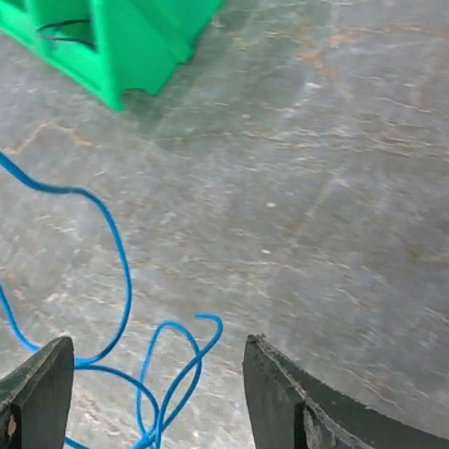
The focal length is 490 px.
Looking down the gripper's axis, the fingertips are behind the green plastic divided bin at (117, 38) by 21.4 cm.
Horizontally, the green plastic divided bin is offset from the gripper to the left.
